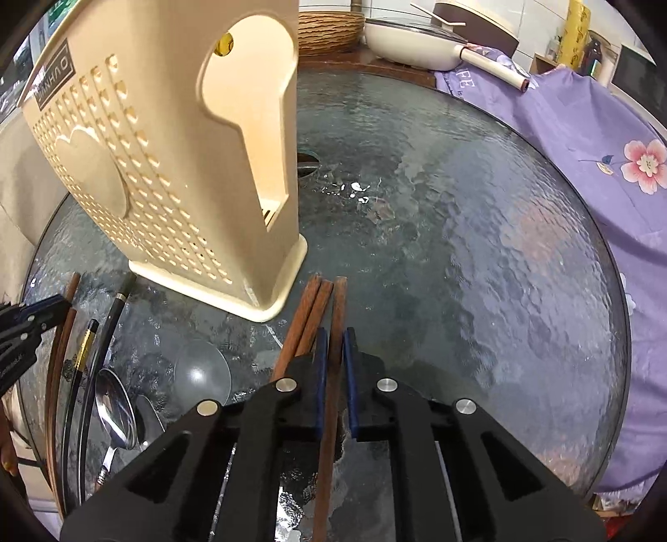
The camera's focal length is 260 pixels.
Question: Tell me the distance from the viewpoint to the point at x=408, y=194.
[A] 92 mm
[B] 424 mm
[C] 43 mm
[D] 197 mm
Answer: [D]

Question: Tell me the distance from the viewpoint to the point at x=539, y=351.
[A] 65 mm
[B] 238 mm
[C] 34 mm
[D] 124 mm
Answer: [D]

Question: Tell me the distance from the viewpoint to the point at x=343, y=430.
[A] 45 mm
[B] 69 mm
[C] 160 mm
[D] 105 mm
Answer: [D]

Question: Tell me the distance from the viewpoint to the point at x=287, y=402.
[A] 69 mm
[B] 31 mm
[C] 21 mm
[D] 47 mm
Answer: [A]

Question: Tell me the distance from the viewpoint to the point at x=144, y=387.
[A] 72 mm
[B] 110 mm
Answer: [B]

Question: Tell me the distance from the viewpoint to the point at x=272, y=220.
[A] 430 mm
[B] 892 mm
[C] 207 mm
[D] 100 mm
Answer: [D]

